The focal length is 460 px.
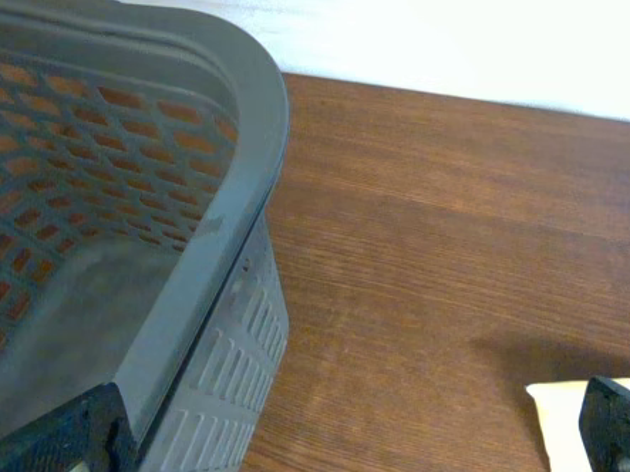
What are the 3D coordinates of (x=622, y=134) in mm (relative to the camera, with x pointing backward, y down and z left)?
(-471, -111, -333)

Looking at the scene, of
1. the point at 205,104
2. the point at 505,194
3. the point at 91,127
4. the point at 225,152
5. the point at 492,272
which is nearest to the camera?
the point at 205,104

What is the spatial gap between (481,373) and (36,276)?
0.41 meters

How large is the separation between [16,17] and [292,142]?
32.2 centimetres

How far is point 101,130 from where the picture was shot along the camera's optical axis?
0.30m

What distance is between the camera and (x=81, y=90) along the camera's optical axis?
0.886 ft

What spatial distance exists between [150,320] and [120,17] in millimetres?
148

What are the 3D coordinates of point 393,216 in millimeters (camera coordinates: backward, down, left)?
(-470, -20, -81)

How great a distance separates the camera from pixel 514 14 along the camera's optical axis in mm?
423

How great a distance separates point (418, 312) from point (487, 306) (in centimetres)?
6.3

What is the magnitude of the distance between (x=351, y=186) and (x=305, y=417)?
235 mm

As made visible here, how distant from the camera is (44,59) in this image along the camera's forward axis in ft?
0.83

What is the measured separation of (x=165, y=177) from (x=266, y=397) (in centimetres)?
20.3

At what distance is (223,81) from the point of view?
0.636 feet

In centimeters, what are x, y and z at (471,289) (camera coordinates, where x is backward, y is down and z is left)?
(-42.2, 5.0, -14.7)

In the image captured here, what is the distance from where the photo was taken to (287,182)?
1.670 ft

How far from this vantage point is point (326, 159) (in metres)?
0.52

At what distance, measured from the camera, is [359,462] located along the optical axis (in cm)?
37.1

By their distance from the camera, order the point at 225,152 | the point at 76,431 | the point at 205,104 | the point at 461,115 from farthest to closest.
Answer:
the point at 461,115 > the point at 225,152 > the point at 205,104 > the point at 76,431

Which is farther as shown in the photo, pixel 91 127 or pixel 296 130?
pixel 296 130

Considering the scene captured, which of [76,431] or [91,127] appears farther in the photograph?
[91,127]

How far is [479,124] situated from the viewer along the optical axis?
50.6cm

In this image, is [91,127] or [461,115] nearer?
[91,127]
